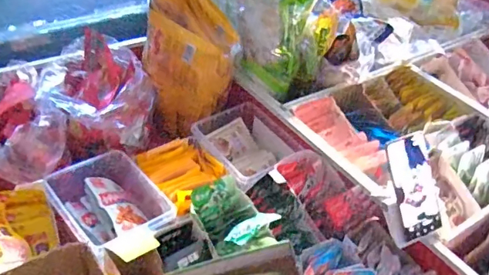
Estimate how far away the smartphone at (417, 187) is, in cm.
75.3
